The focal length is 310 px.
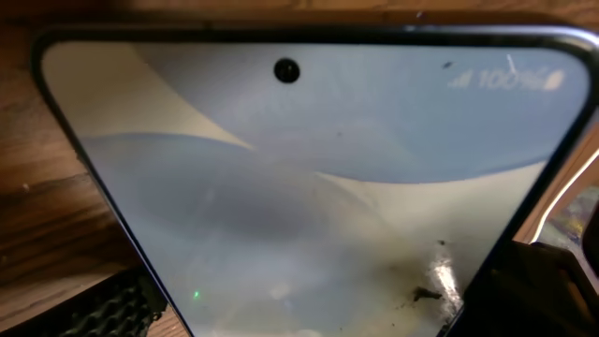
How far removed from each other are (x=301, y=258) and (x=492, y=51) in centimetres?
5.9

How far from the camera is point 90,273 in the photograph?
0.290 feet

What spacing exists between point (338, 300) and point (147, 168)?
0.06m

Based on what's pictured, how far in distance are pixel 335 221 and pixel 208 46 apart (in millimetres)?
44

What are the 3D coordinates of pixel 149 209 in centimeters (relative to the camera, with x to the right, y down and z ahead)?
(-3.6, 0.9, 7.2)

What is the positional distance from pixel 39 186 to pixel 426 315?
106 mm

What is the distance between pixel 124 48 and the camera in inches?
2.04

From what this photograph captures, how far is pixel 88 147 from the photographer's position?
64 mm

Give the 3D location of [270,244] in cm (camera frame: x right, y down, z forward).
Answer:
(-0.7, 1.9, 7.6)

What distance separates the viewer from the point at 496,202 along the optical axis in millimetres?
61

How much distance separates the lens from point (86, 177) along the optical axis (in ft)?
0.24

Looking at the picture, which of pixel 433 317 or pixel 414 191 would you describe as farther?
pixel 433 317

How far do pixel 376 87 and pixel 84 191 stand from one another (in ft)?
0.24

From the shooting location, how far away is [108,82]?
55mm

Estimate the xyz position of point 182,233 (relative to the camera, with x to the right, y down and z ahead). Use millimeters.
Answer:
(-30, 16, 76)

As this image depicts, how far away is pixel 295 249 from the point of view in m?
0.08

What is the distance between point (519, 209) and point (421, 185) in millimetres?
21

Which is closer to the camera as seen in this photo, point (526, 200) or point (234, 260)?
point (526, 200)

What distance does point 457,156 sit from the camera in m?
0.06

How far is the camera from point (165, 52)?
2.02 inches

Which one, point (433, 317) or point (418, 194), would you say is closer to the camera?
point (418, 194)
